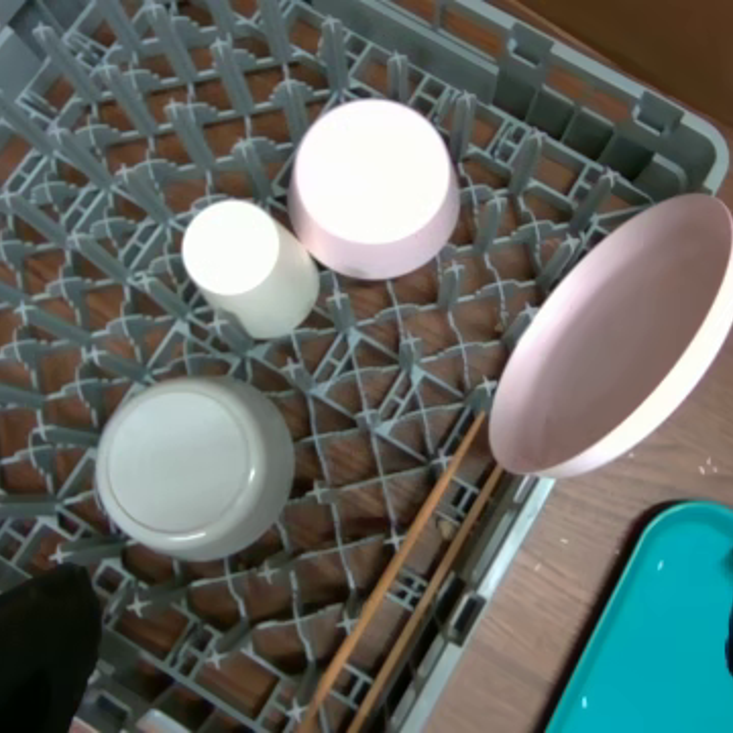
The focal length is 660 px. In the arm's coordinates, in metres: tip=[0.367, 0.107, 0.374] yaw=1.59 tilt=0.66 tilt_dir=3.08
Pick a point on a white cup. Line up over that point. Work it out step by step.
White cup: at (196, 444)
Spot straight below the gripper: (383, 523)
Offset right in the image ≈ -0.108 m
Offset up in the image ≈ 0.046 m
Image right, in the arm's axes = (cos(yaw), sin(yaw)) = (cos(1.59), sin(1.59)) = (-0.019, 1.000)
Image up, in the arm's axes = (-sin(yaw), cos(yaw)) = (-1.000, -0.019)
Move = offset right * image right + offset up * image up = -0.108 * (-0.019, 1.000) + 0.046 * (-1.000, -0.019) = (-0.044, -0.109) m
Goal = tip + move = (0.367, 0.107) + (-0.044, -0.109) = (0.323, -0.002) m
Length of the move = sqrt((-0.044)^2 + (-0.109)^2) = 0.118 m
Lined up to begin with (within 0.02 m)? 0.118 >= 0.02, so no
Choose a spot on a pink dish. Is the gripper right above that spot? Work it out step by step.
Pink dish: at (622, 343)
Spot straight below the gripper: (383, 523)
Offset right in the image ≈ 0.137 m
Offset up in the image ≈ 0.106 m
Image right, in the arm's axes = (cos(yaw), sin(yaw)) = (cos(1.59), sin(1.59)) = (-0.019, 1.000)
Image up, in the arm's axes = (-sin(yaw), cos(yaw)) = (-1.000, -0.019)
Move = offset right * image right + offset up * image up = 0.137 * (-0.019, 1.000) + 0.106 * (-1.000, -0.019) = (-0.109, 0.135) m
Goal = tip + move = (0.367, 0.107) + (-0.109, 0.135) = (0.258, 0.242) m
Length of the move = sqrt((-0.109)^2 + 0.135^2) = 0.174 m
Lined up (within 0.02 m)? 0.174 >= 0.02, so no
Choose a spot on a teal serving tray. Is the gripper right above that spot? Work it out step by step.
Teal serving tray: at (652, 681)
Spot straight below the gripper: (383, 523)
Offset right in the image ≈ 0.186 m
Offset up in the image ≈ -0.106 m
Image right, in the arm's axes = (cos(yaw), sin(yaw)) = (cos(1.59), sin(1.59)) = (-0.019, 1.000)
Image up, in the arm's axes = (-sin(yaw), cos(yaw)) = (-1.000, -0.019)
Move = offset right * image right + offset up * image up = 0.186 * (-0.019, 1.000) + (-0.106) * (-1.000, -0.019) = (0.102, 0.188) m
Goal = tip + move = (0.367, 0.107) + (0.102, 0.188) = (0.469, 0.295) m
Length of the move = sqrt(0.102^2 + 0.188^2) = 0.214 m
Lined up (within 0.02 m)? 0.214 >= 0.02, so no
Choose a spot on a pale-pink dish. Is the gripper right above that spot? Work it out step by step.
Pale-pink dish: at (371, 190)
Spot straight below the gripper: (383, 523)
Offset right in the image ≈ -0.012 m
Offset up in the image ≈ 0.205 m
Image right, in the arm's axes = (cos(yaw), sin(yaw)) = (cos(1.59), sin(1.59)) = (-0.019, 1.000)
Image up, in the arm's axes = (-sin(yaw), cos(yaw)) = (-1.000, -0.019)
Move = offset right * image right + offset up * image up = -0.012 * (-0.019, 1.000) + 0.205 * (-1.000, -0.019) = (-0.205, -0.016) m
Goal = tip + move = (0.367, 0.107) + (-0.205, -0.016) = (0.162, 0.091) m
Length of the move = sqrt((-0.205)^2 + (-0.016)^2) = 0.206 m
Lined up (within 0.02 m)? 0.206 >= 0.02, so no
